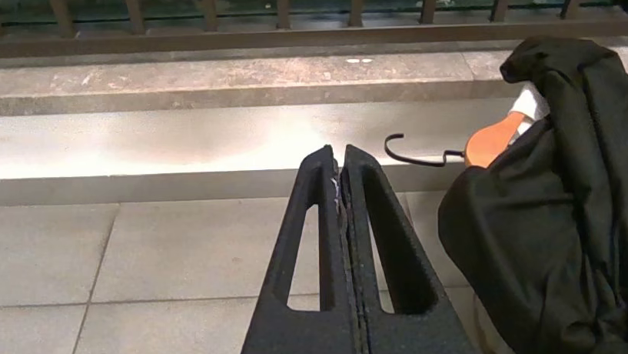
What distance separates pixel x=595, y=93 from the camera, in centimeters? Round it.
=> 66 centimeters
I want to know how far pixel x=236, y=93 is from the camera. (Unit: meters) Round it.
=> 0.85 meters
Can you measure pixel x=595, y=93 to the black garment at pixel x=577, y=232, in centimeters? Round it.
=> 23 centimeters
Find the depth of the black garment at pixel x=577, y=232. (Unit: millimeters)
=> 524 millimeters
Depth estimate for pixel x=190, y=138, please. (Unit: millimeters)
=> 926 millimeters
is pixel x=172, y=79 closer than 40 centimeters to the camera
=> no
